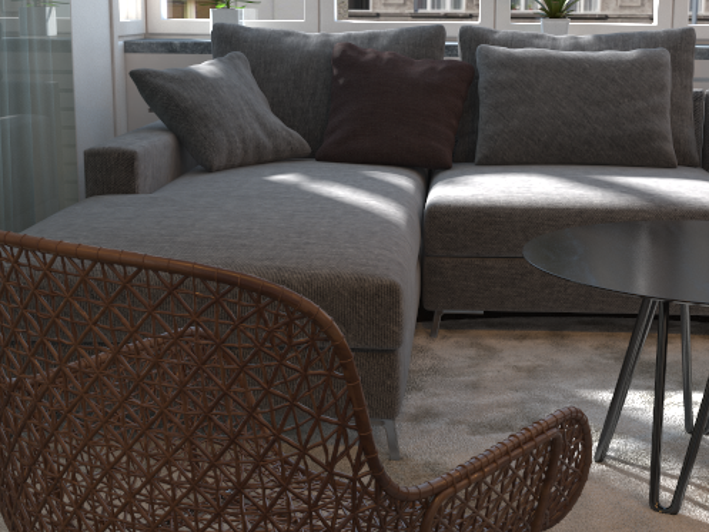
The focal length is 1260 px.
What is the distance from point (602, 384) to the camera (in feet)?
10.5

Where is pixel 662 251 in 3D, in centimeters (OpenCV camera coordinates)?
(63, -3, 254)

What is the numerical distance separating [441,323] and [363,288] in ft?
4.10

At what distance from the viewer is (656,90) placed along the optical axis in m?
4.13

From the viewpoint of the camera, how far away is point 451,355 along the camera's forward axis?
3452 mm

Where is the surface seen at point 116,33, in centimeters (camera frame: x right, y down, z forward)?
(-86, -84, 458)

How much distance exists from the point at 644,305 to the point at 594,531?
474mm

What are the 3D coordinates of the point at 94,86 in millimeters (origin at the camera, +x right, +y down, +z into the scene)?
(-891, -618, 4376)

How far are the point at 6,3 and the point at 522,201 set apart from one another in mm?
1539

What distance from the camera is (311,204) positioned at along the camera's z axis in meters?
3.31

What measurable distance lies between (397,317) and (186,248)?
51cm

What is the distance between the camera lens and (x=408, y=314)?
107 inches

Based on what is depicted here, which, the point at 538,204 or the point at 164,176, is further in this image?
the point at 164,176

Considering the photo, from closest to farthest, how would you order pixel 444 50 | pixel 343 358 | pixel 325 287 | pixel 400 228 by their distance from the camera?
pixel 343 358 < pixel 325 287 < pixel 400 228 < pixel 444 50

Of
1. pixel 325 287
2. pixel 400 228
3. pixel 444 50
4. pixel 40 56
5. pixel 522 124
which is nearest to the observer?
pixel 325 287

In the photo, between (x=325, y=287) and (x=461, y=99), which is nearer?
(x=325, y=287)

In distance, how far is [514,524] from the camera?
5.32 feet

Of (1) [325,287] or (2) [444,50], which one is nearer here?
(1) [325,287]

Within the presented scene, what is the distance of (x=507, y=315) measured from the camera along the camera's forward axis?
3943 mm

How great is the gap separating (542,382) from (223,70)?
1633 millimetres

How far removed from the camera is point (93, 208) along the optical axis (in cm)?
326

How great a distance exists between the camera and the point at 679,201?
354 centimetres

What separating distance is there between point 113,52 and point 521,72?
1.48 metres
